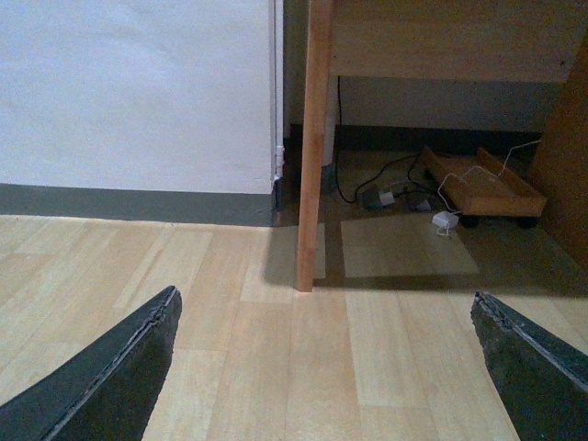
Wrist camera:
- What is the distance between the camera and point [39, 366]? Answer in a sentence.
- Measured from the camera, point [39, 366] is 693 millimeters away.
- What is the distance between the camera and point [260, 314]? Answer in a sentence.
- Measured from the camera, point [260, 314] is 822 millimeters away.
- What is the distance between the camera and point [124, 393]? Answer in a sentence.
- Measured from the camera, point [124, 393] is 74 millimeters away.
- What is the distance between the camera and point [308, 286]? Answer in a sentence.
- Measured from the camera, point [308, 286] is 839 millimeters away.
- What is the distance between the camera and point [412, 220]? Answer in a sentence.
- Measured from the camera, point [412, 220] is 1187 millimeters away.
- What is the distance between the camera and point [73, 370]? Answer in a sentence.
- Measured from the camera, point [73, 370] is 68 millimeters away.
